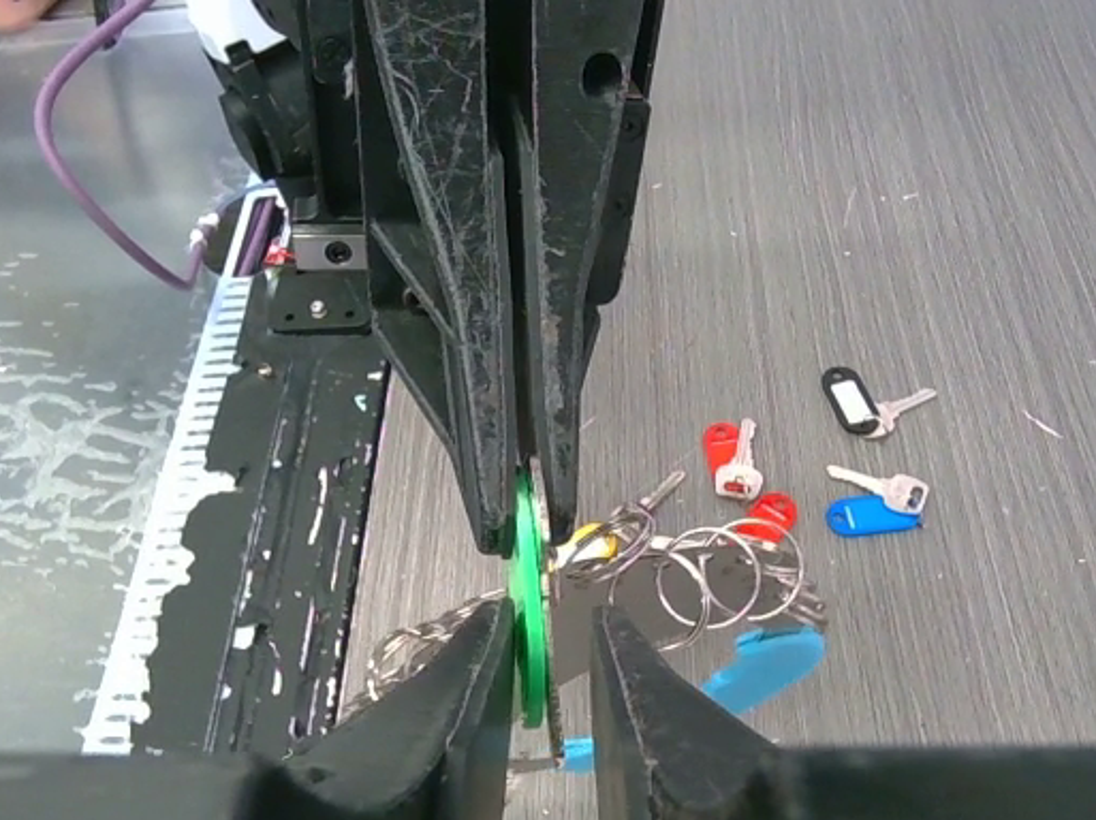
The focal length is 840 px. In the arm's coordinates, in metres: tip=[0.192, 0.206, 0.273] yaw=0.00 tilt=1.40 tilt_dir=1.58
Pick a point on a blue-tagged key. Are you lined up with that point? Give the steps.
Blue-tagged key: pixel (857, 517)
Where the gripper would land if lowered vertically: (551, 622)
Gap right in the picture ≈ 0.142 m
Gap up in the picture ≈ 0.163 m
Picture right, in the arm's axes = (cos(yaw), sin(yaw)) = (cos(0.00), sin(0.00)) = (1.000, 0.000)
Picture up, in the arm's axes = (-sin(yaw), cos(yaw)) = (0.000, 1.000)
Move = gap right × picture right + gap up × picture up = 0.142 × (1.000, 0.000) + 0.163 × (0.000, 1.000) = (0.142, 0.163) m
New position = tip + move = (0.192, 0.206) + (0.142, 0.163) = (0.334, 0.369) m
Distance to move = √(0.142² + 0.163²) = 0.216 m
Lined up (within 0.02 m)? 0.216 ≥ 0.02, so no
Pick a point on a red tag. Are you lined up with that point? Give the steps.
Red tag: pixel (772, 507)
Where the gripper would land if lowered vertically: (551, 622)
Gap right in the picture ≈ 0.098 m
Gap up in the picture ≈ 0.172 m
Picture right, in the arm's axes = (cos(yaw), sin(yaw)) = (cos(0.00), sin(0.00)) = (1.000, 0.000)
Picture up, in the arm's axes = (-sin(yaw), cos(yaw)) = (0.000, 1.000)
Move = gap right × picture right + gap up × picture up = 0.098 × (1.000, 0.000) + 0.172 × (0.000, 1.000) = (0.098, 0.172) m
New position = tip + move = (0.192, 0.206) + (0.098, 0.172) = (0.290, 0.378) m
Distance to move = √(0.098² + 0.172²) = 0.198 m
Lined up (within 0.02 m)? 0.198 ≥ 0.02, so no
